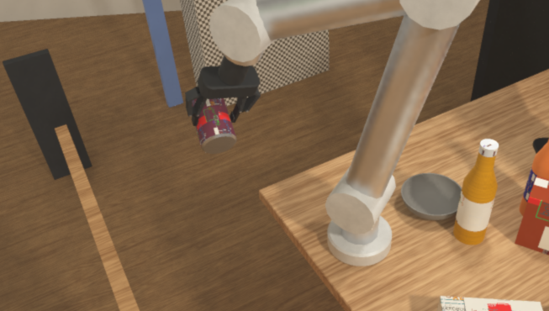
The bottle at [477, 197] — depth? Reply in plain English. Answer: Roughly 0.98 m.
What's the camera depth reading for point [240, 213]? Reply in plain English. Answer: Roughly 2.28 m from the viewpoint.
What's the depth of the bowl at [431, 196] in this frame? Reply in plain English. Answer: Estimated at 1.16 m.
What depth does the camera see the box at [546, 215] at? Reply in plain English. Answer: Roughly 0.97 m.
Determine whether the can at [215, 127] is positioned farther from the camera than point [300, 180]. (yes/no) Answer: No.
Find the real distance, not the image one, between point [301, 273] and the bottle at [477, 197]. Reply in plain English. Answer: Just about 1.13 m.
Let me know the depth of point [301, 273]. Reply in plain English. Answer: Roughly 2.01 m.
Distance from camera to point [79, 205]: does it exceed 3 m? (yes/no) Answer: No.
